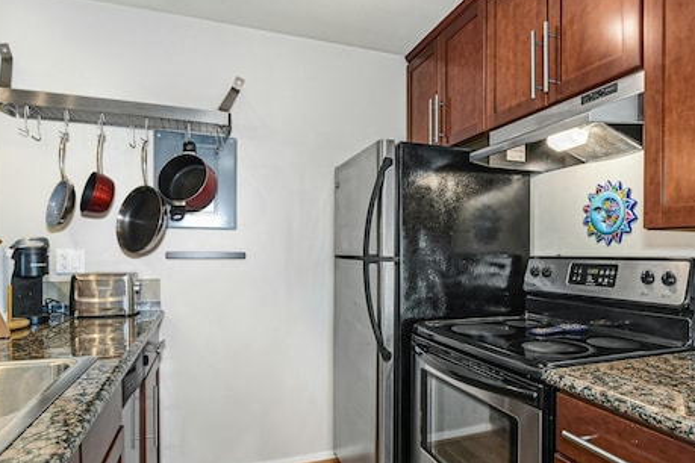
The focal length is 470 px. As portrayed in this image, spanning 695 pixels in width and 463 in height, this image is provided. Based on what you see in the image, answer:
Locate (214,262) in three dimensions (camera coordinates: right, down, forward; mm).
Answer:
(-695, 171, 2559)

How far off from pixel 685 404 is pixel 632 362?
363 mm

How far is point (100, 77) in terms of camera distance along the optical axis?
248 centimetres

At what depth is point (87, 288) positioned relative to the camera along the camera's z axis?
2.21 meters

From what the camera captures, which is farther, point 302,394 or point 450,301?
point 302,394

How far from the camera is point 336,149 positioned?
2.79m

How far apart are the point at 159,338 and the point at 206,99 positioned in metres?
1.26

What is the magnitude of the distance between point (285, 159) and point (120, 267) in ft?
3.29

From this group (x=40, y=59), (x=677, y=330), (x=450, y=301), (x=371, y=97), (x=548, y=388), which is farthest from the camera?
(x=371, y=97)

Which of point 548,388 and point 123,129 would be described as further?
point 123,129

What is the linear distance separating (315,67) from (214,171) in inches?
33.0

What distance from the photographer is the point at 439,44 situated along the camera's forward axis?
250 cm

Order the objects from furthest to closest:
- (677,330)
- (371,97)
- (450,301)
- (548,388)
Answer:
1. (371,97)
2. (450,301)
3. (677,330)
4. (548,388)

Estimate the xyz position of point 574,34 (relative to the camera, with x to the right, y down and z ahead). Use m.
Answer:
(0.77, -0.66, 1.58)

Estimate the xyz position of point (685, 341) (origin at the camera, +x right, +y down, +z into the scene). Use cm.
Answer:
(108, 35, 139)

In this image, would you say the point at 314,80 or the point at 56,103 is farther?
the point at 314,80

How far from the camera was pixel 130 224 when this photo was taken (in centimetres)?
245

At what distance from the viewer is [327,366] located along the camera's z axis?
270 cm

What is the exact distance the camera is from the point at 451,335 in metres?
1.68

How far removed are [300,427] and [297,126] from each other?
5.58 feet

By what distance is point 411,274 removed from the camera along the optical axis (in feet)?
6.50

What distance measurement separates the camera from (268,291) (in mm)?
2630

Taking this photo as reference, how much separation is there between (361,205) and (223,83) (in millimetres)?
1046
